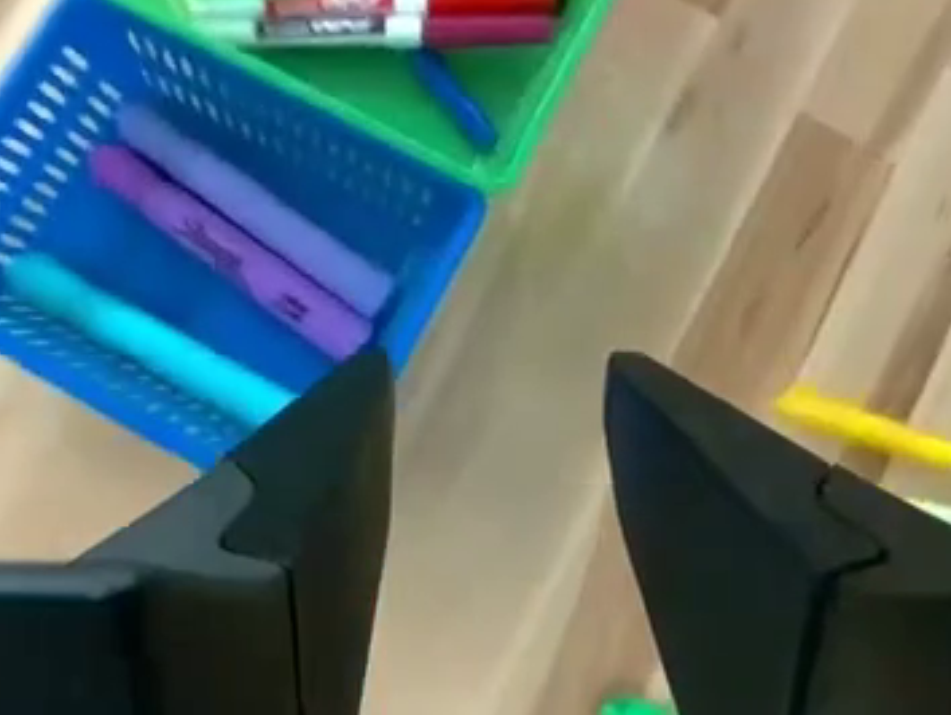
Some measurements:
### In a frame centered on the purple marker located at 307,307 with image x pointing right, is the x coordinate of the teal highlighter located at 49,288 negative or positive?
negative

### After swapping the teal highlighter located at 49,288 with the purple marker located at 307,307, is the purple marker located at 307,307 on the right or left side of the teal highlighter located at 49,288, as seen by the camera?
left

